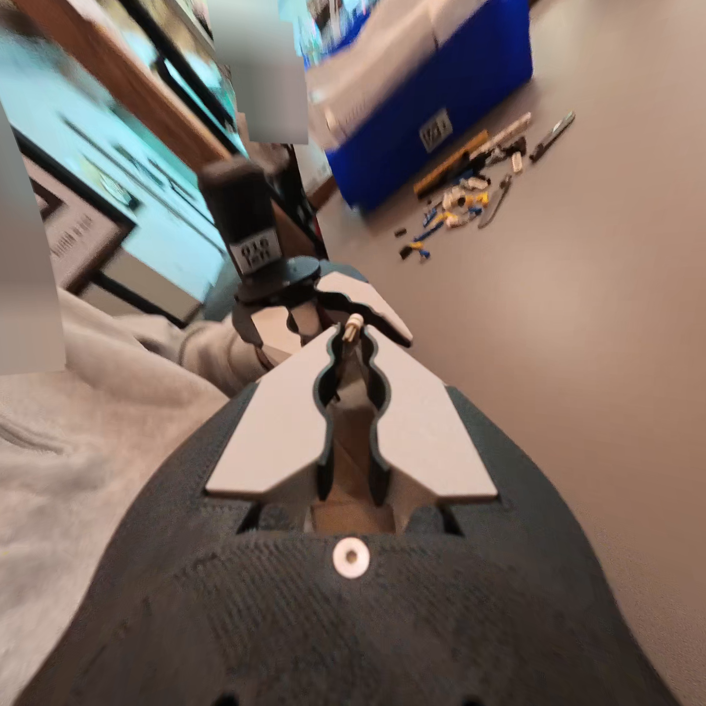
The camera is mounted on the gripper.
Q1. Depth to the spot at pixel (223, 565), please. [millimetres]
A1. 49 mm, roughly.

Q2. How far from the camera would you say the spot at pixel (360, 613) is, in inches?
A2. Around 1.7 in.

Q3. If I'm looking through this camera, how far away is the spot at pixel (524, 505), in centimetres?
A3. Depth: 6.2 cm.

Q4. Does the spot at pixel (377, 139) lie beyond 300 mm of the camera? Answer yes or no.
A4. yes

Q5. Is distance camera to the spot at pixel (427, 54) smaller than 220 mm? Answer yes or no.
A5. no

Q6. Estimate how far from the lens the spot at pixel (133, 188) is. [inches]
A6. Somewhere near 163.8 in.

